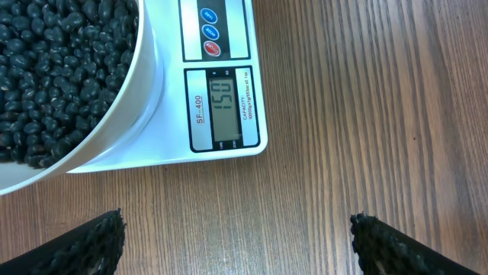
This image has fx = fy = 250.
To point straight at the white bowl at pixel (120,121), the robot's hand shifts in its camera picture up.
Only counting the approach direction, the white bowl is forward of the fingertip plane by 0.05 m.
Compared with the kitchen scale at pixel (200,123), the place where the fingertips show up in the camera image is lower.
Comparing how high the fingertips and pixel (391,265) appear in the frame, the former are higher.
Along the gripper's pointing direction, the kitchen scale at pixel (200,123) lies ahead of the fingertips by 0.11 m.
